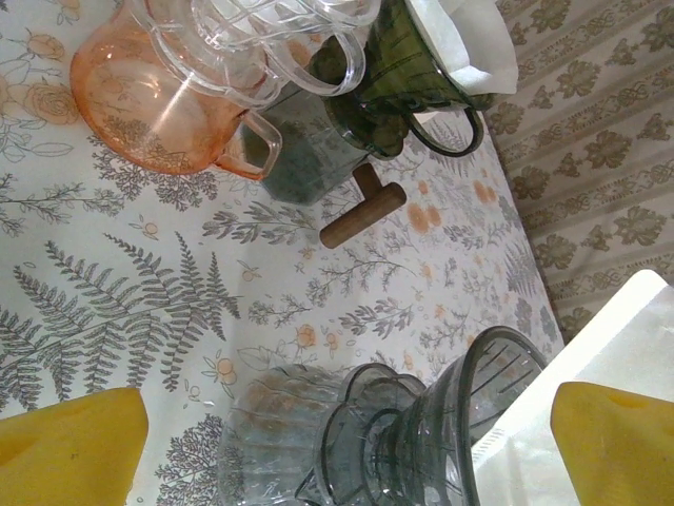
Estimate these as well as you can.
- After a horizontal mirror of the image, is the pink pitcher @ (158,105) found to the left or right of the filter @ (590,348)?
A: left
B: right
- B
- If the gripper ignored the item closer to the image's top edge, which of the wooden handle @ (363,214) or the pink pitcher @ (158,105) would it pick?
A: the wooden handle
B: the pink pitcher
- A
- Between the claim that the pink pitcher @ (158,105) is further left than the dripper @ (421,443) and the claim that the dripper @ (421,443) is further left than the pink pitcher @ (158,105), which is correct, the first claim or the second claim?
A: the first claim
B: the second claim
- A
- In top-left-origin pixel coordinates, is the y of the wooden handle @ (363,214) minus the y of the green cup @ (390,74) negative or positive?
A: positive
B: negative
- A
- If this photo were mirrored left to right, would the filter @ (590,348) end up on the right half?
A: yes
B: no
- B
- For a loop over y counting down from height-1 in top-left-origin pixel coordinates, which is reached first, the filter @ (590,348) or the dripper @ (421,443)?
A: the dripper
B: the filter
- A
